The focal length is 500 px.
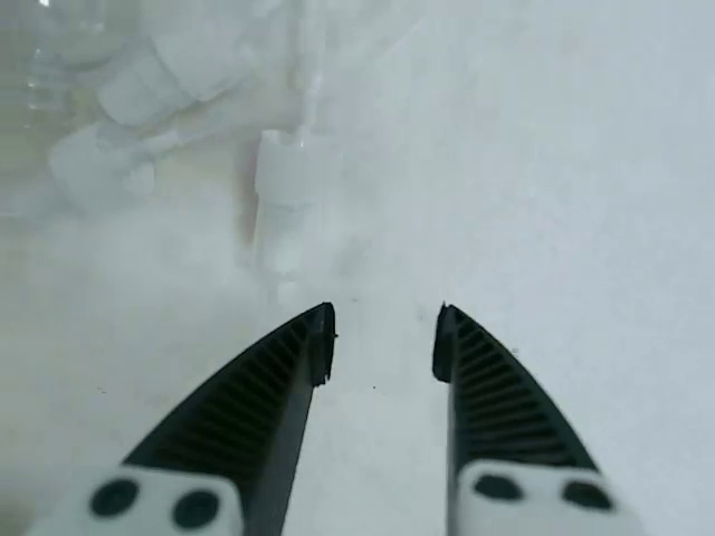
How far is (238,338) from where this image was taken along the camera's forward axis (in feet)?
0.579

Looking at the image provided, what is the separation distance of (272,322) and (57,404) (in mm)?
84

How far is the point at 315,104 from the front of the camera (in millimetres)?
152

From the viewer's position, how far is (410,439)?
0.192m

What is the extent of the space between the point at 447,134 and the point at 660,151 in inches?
2.72

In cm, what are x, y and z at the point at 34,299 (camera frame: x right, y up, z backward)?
(-11.1, -1.1, -16.9)

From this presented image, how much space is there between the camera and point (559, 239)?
0.169 metres

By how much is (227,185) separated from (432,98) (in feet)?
0.226

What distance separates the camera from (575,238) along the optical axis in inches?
6.68

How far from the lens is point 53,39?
0.468 ft

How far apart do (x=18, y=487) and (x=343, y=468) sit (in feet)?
0.412

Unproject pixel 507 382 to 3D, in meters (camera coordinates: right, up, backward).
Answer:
(0.030, -0.024, -0.106)

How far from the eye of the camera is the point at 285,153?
0.155m

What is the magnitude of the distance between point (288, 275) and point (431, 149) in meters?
0.062

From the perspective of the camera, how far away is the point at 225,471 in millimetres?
83

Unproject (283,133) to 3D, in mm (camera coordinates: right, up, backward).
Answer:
(-25, 41, -153)

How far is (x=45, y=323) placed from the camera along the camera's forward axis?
0.172m
